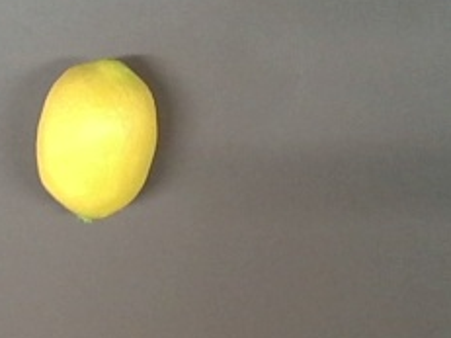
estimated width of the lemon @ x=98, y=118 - 6.0 centimeters
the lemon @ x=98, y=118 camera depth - 37.5 centimeters
